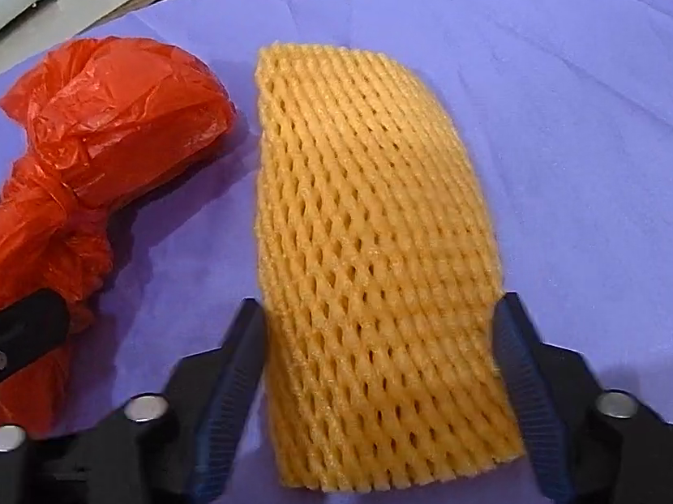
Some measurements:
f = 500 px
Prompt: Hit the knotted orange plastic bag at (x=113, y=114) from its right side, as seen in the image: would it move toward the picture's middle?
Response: No.

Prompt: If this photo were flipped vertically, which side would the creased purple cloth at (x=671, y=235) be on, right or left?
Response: Right.

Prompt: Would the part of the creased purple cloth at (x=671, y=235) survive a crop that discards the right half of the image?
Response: No.

